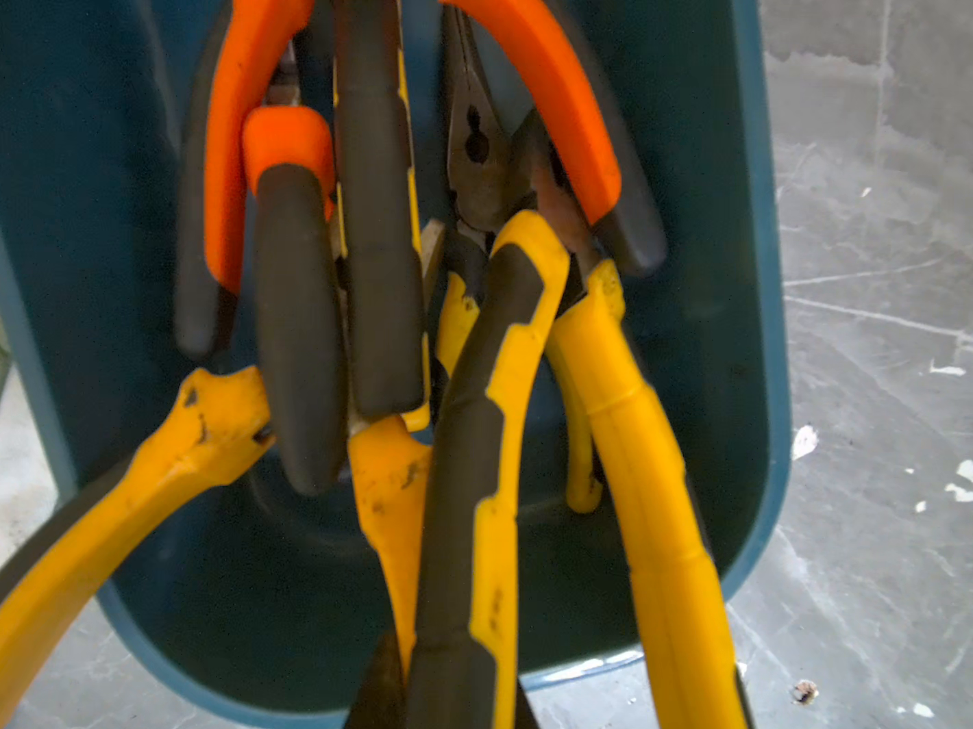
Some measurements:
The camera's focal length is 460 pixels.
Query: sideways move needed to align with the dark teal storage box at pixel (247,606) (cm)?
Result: 5.5 cm left, approximately.
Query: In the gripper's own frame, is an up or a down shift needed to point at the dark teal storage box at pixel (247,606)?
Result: Move down.
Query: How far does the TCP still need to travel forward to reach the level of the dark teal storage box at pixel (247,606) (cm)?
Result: Estimated 3.2 cm.
